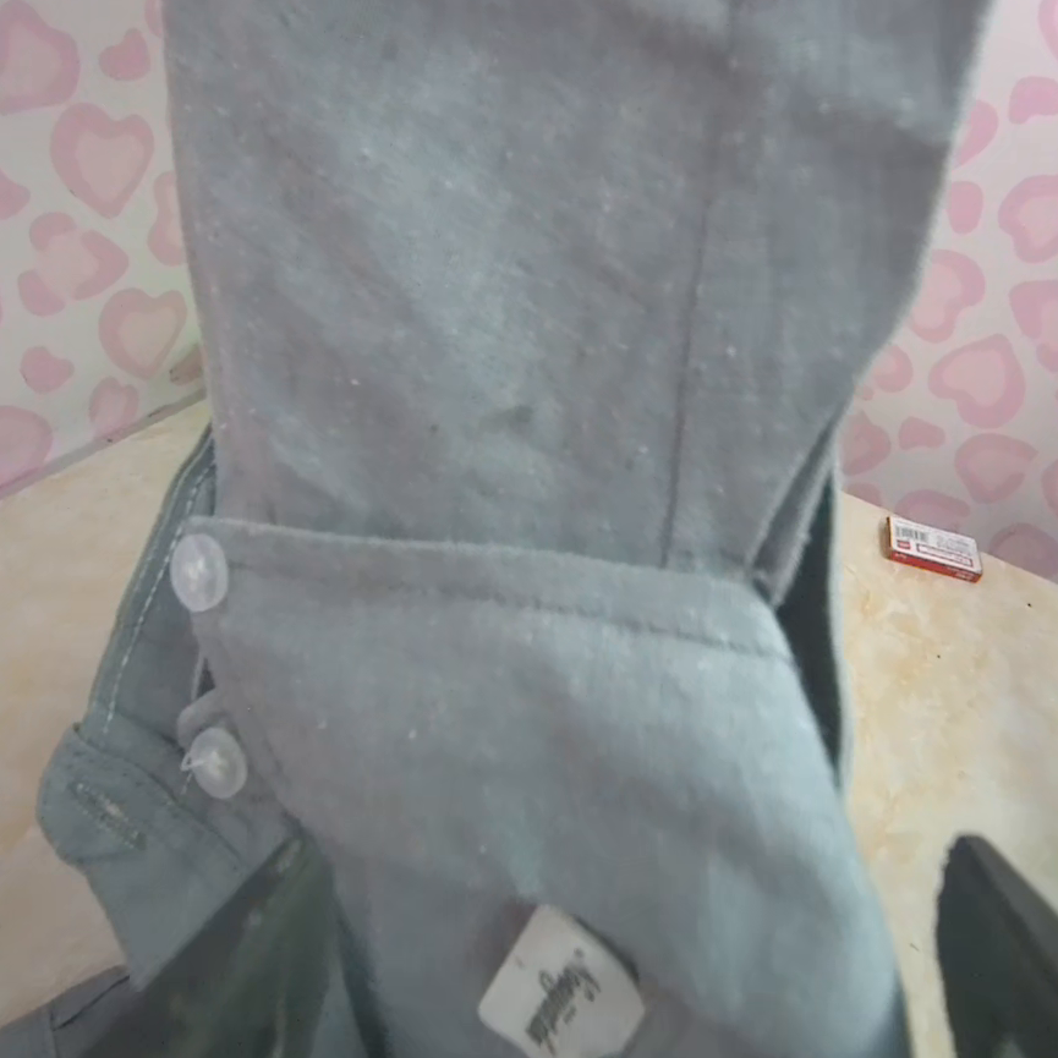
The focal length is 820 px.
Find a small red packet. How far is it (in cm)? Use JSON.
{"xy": [922, 544], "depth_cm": 64.3}
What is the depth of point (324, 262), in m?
0.103
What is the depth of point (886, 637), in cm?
57.0
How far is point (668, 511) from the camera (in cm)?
10.1
